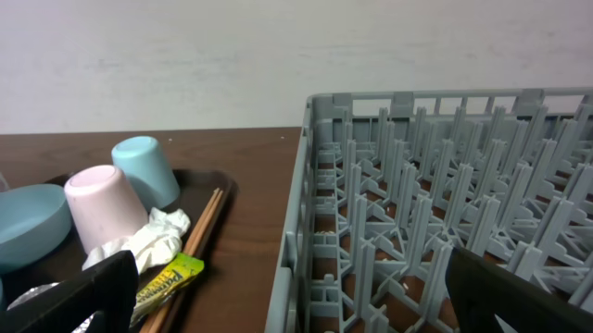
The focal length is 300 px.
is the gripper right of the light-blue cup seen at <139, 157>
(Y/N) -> Y
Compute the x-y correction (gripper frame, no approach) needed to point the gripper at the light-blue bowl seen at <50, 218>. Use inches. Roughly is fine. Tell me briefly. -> Go 10 inches left and 5 inches down.
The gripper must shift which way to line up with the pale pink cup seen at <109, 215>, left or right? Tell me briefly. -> Hmm, left.
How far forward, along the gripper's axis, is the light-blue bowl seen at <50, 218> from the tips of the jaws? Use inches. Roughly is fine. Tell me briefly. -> Around 8 inches to go.
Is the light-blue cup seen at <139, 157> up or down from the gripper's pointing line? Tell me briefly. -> The gripper should go down.
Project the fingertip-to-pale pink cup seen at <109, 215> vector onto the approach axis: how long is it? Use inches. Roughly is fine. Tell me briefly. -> Approximately 8 inches.
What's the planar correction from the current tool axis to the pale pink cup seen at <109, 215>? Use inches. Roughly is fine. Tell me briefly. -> Go 8 inches left and 4 inches down.
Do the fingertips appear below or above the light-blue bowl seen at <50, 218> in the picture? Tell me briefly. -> In the picture, the fingertips are below the light-blue bowl seen at <50, 218>.
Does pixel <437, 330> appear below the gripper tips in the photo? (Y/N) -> Y.
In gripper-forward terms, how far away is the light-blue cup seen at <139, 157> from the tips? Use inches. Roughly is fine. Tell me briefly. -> 10 inches more.
